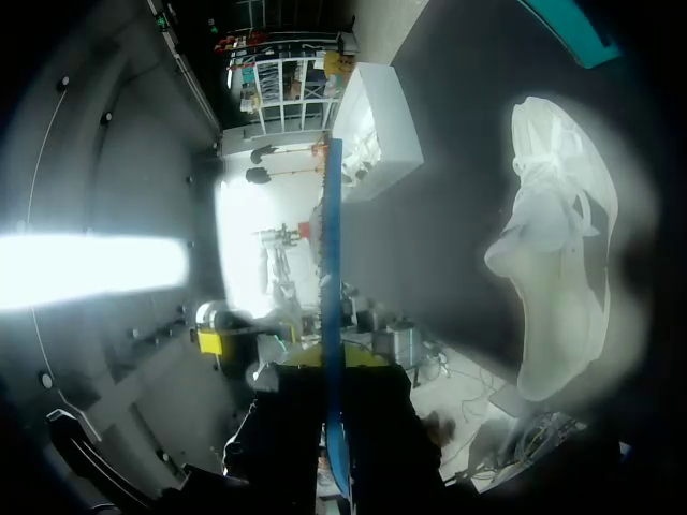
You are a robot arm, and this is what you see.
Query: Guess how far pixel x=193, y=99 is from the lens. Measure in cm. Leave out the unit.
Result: 281
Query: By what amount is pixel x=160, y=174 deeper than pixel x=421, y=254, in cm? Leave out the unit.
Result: 228
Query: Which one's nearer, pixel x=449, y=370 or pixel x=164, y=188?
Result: pixel x=449, y=370
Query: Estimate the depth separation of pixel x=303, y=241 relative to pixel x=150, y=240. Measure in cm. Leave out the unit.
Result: 200
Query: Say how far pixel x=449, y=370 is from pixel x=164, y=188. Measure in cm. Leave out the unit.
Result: 470
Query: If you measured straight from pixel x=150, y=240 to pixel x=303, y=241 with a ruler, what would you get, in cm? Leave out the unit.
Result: 286
